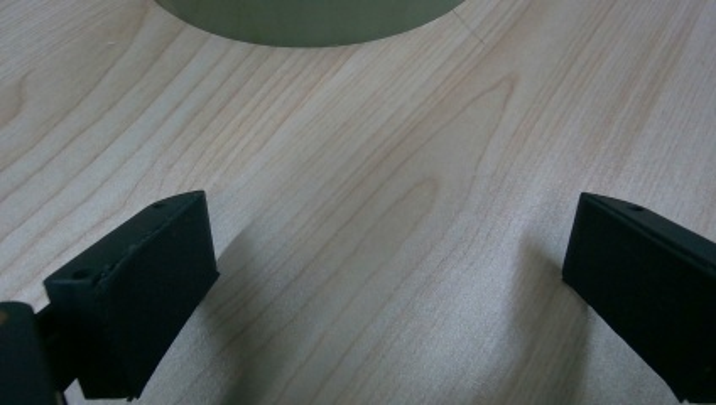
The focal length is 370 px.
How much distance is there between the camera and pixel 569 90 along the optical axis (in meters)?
0.12

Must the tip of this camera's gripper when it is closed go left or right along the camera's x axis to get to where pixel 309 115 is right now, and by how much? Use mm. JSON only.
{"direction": "left", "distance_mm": 25}

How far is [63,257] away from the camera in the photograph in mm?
99

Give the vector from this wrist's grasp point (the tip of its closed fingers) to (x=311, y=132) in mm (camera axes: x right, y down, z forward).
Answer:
(-24, -29, 1)

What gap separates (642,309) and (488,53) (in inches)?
3.74

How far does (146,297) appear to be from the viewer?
0.205 feet

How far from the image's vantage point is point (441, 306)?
9.3cm

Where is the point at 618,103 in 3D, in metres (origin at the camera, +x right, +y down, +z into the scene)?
(0.086, -0.033, 0.119)

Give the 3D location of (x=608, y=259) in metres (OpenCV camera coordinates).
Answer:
(0.051, 0.012, 0.075)

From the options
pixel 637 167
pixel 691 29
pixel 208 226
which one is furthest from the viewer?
pixel 691 29

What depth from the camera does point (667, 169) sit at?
0.359 feet

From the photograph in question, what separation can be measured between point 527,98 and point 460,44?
0.03 m

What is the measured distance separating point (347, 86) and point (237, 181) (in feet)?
0.16

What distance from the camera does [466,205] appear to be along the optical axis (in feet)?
0.34

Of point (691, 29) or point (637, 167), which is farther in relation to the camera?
point (691, 29)

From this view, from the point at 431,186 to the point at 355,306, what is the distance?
0.04 m

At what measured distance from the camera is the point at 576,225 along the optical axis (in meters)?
0.08

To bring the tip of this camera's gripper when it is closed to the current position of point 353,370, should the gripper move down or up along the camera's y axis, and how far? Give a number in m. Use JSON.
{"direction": "down", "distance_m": 0.032}

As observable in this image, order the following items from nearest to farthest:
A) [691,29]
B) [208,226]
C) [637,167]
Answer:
[208,226] < [637,167] < [691,29]

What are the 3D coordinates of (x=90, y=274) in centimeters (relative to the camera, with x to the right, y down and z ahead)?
(-4.0, 1.1, 5.4)

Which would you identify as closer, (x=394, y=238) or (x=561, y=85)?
(x=394, y=238)

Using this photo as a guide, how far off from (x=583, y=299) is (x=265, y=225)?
84 mm

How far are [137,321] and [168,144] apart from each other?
0.226ft

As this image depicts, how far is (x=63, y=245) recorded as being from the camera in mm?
100

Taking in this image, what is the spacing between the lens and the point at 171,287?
0.07 meters

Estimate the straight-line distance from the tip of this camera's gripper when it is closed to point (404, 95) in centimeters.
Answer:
4.4

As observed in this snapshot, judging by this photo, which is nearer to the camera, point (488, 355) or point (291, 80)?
point (488, 355)
